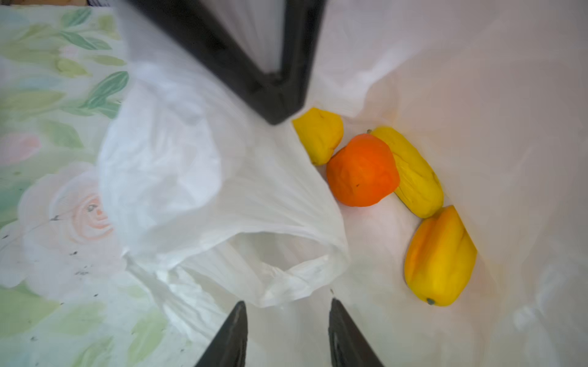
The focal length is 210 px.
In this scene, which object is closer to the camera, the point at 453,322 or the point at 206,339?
the point at 206,339

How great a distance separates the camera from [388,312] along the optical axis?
210 millimetres

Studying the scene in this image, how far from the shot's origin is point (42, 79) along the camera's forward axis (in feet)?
0.734

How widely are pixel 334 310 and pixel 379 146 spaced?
180mm

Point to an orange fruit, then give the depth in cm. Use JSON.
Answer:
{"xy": [363, 170], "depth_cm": 20.6}

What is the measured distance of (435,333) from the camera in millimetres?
209

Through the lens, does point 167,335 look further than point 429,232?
No

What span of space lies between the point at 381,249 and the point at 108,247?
0.270 m

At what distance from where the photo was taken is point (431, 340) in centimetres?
20.6

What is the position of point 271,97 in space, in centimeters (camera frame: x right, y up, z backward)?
(-0.5, 2.8, -6.4)

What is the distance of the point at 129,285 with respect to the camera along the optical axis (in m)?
0.168

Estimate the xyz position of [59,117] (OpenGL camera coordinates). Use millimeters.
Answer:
(-234, 74, -211)

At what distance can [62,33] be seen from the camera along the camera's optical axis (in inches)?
10.02

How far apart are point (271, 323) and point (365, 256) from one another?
0.390 feet

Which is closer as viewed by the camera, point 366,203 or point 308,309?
point 308,309

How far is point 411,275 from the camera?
22.1 cm

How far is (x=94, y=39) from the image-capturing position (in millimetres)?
264

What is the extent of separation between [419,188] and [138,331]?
31.0 cm
